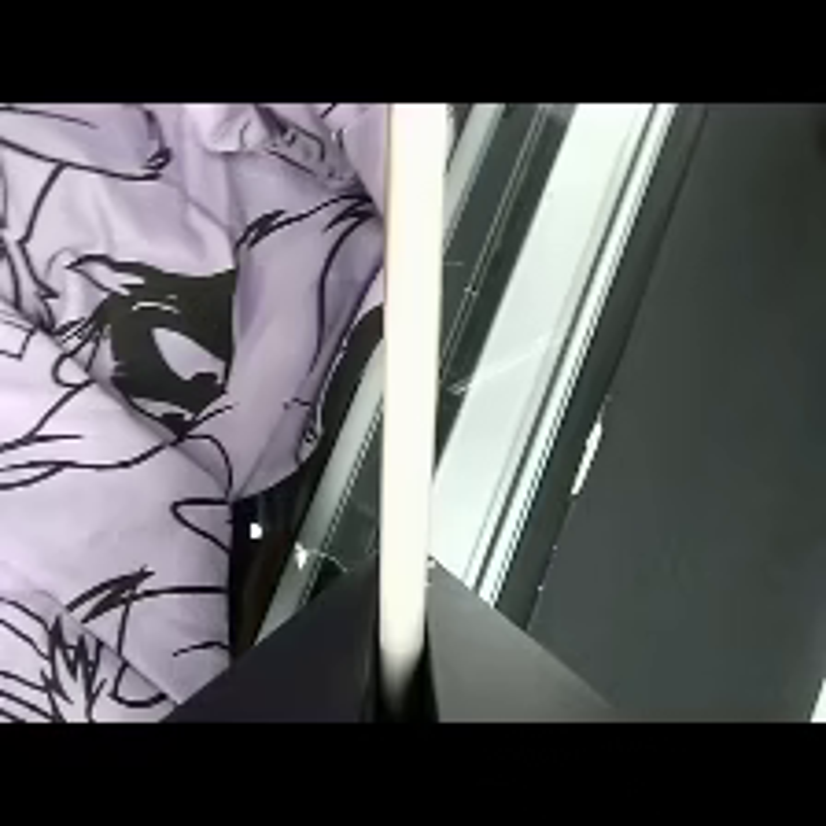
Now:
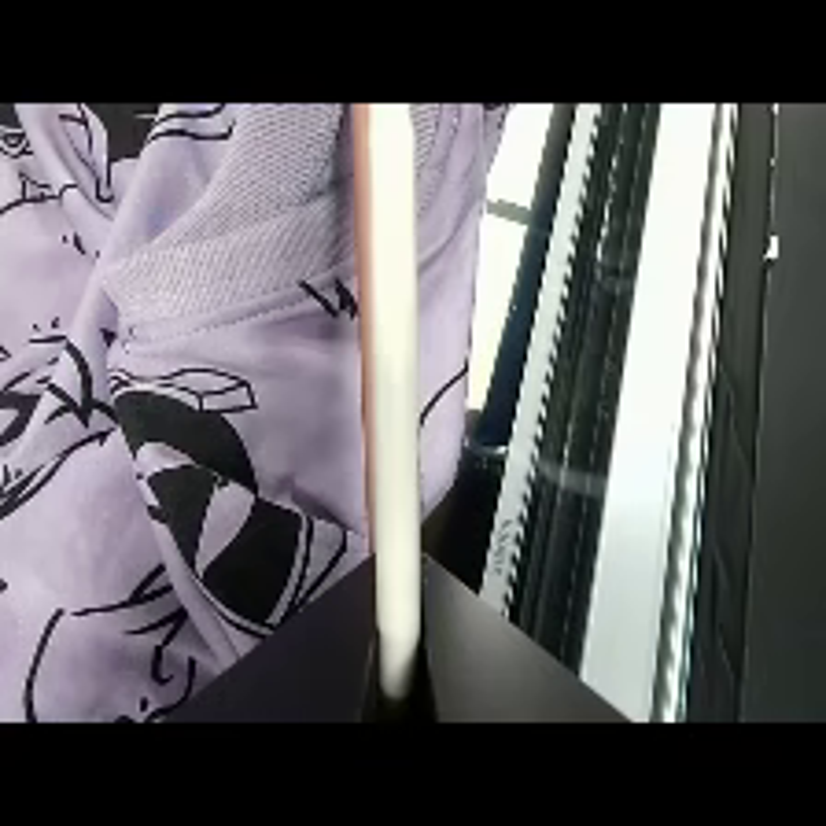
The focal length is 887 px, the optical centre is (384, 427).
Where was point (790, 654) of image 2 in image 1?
[734, 129]
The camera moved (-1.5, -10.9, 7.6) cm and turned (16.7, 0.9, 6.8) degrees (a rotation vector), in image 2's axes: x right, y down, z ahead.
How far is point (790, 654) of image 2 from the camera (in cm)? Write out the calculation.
Match in image 1: (734, 129)
Lens distortion: small
Without the rotation = (734, 129) rotated by (-16.7, -0.9, -6.8) degrees = (678, 363)
Disparity in y = 363 - 654 = -291 px
Pixels from centre = 363 - 427 = -64 px
Depth = (focal length * move down - pixels from centre * move ahead) / disparity = (887 * (-10.9) - (-64) * 7.6) / (-291) = (-9668.3 - (-486.4)) / (-291) = -9181.9 / (-291) = 31.6 cm
